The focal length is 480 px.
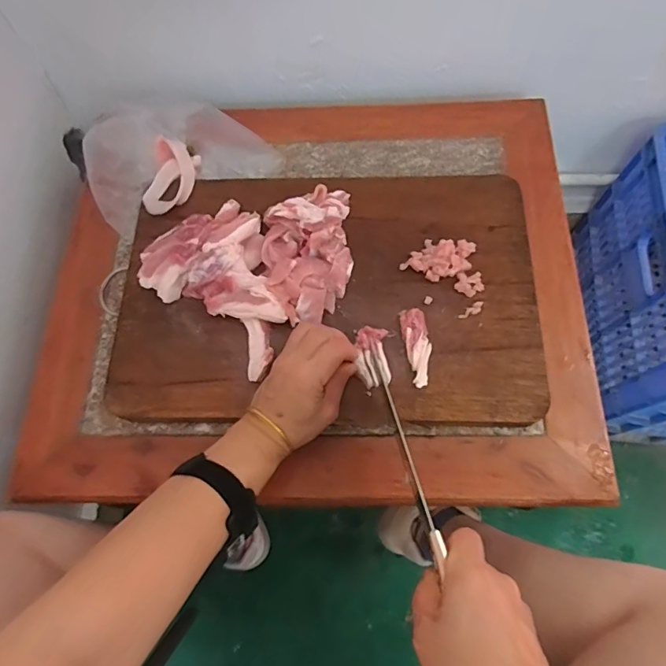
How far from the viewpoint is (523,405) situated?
477 mm

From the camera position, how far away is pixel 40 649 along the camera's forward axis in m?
0.244

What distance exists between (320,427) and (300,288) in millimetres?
154

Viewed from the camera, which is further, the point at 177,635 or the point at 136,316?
the point at 177,635

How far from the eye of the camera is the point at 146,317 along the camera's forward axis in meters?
0.544

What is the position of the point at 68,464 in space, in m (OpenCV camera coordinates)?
(-0.289, 0.144, 0.523)

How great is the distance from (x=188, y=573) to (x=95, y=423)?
26.8 centimetres

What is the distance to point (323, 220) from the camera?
1.752ft

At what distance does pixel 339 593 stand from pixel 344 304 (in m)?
0.630

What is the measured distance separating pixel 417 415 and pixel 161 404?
269mm

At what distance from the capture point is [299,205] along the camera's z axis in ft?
1.740

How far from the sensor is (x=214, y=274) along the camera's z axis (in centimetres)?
52.5

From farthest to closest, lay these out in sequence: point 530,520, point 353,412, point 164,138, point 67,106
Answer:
point 530,520 → point 67,106 → point 164,138 → point 353,412

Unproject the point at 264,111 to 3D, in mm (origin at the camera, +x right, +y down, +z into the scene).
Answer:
(-100, -321, 691)

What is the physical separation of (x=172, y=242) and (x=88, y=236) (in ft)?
0.610

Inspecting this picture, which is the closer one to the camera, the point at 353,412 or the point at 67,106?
the point at 353,412

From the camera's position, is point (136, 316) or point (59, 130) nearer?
point (136, 316)

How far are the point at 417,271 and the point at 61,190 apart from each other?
67.3 cm

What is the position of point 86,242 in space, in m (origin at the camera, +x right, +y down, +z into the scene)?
(-0.336, -0.123, 0.651)

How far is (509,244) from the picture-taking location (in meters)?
0.542

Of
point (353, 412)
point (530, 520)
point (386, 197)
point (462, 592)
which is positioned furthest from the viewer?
point (530, 520)

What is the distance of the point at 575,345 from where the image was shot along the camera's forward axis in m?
0.530

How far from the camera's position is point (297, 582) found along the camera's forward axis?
2.940 feet
